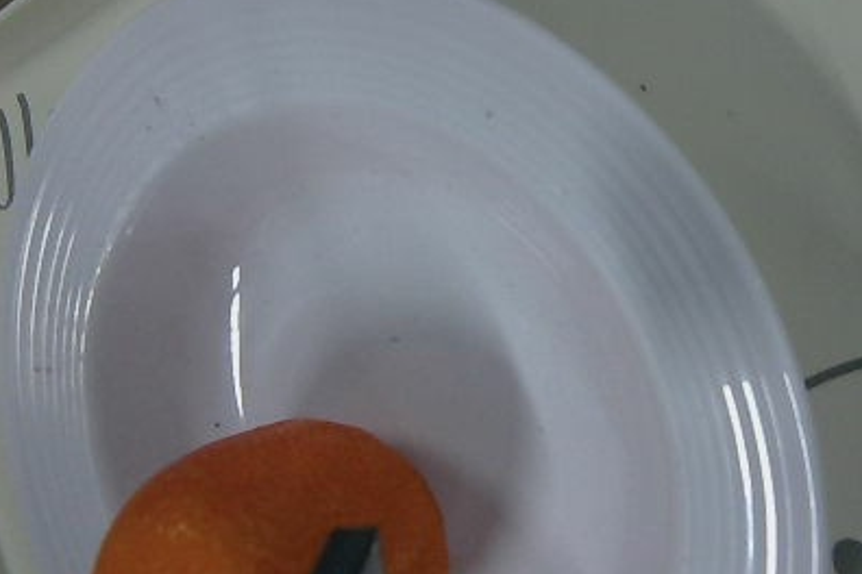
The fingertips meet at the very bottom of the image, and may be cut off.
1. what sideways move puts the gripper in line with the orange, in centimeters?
left 8.4 centimeters
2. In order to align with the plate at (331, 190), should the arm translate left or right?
left
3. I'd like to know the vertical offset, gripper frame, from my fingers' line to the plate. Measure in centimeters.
up 4.9 centimeters
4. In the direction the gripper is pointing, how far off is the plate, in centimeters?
9.0 centimeters
